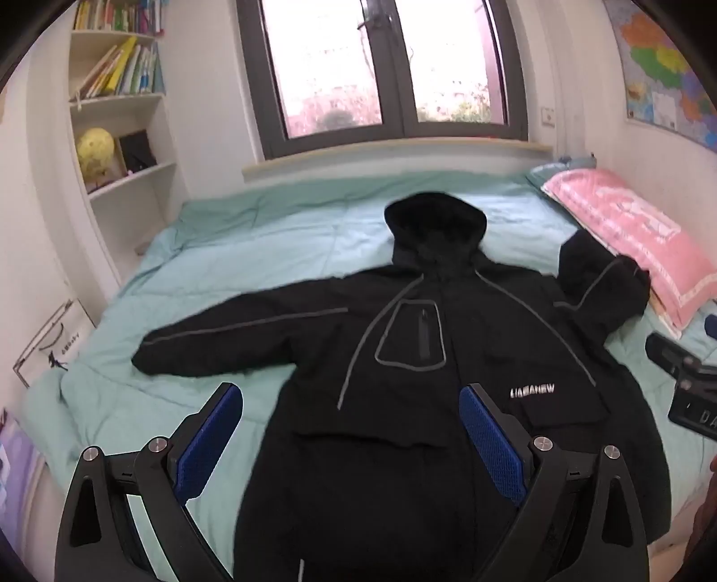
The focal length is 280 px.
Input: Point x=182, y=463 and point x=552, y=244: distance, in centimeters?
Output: 91.4
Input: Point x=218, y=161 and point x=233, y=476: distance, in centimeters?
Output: 117.5
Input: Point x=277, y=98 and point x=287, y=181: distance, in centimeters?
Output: 41.2
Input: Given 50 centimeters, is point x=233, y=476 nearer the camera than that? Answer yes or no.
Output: yes
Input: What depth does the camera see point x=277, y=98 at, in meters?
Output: 0.940
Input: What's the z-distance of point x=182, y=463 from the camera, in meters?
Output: 0.059
